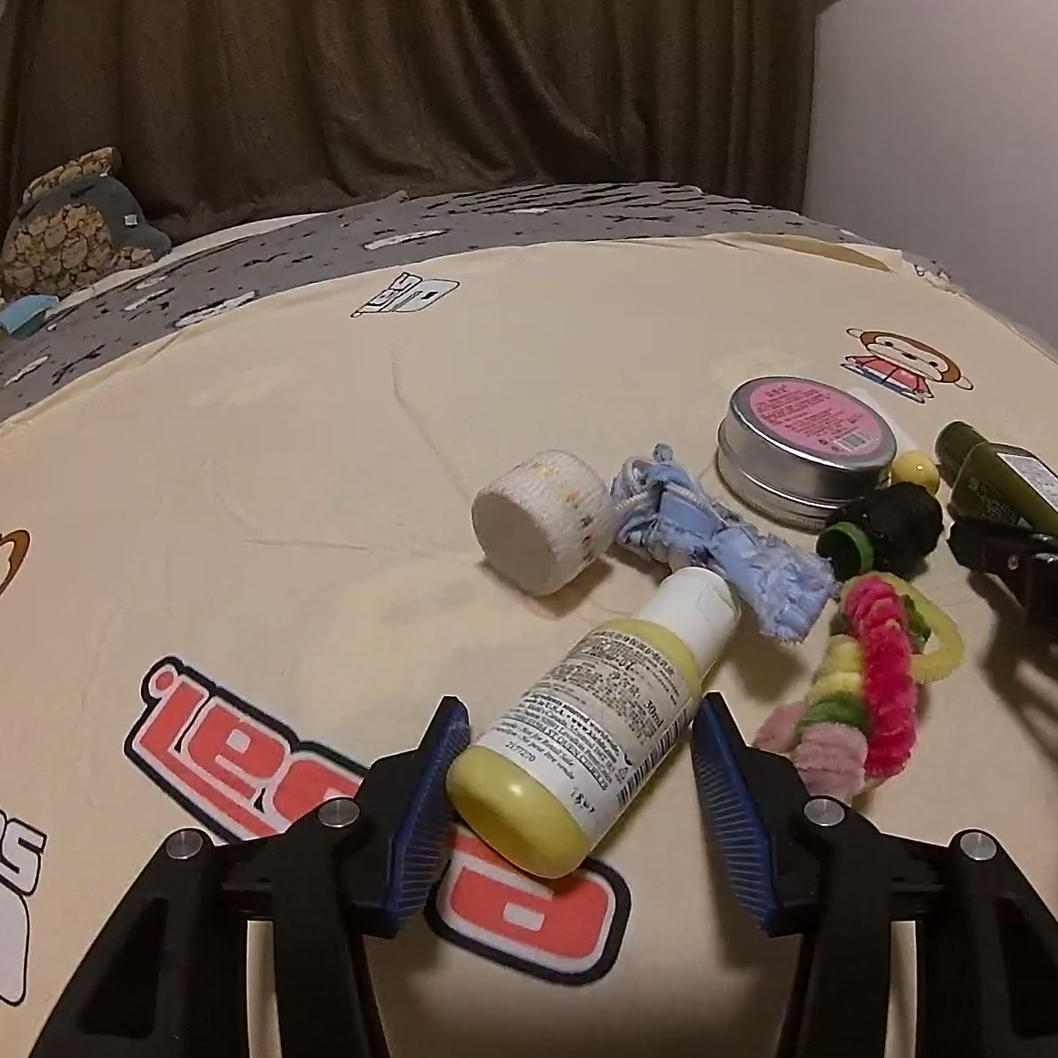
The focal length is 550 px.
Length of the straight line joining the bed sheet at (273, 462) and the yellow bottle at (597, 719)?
18.5 cm
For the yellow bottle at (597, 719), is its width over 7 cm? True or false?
false
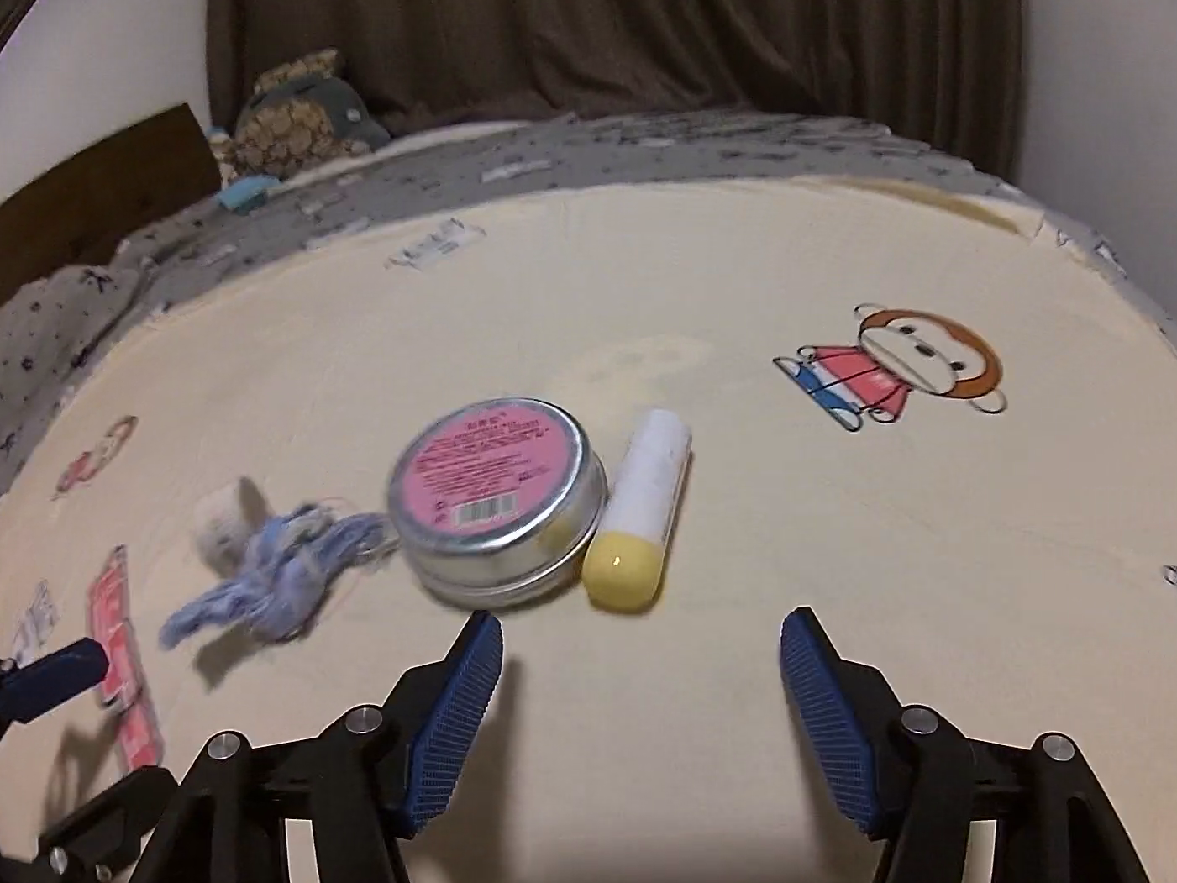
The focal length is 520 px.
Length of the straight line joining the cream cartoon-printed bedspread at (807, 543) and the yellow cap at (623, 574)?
5.8 cm
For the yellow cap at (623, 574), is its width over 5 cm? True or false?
false
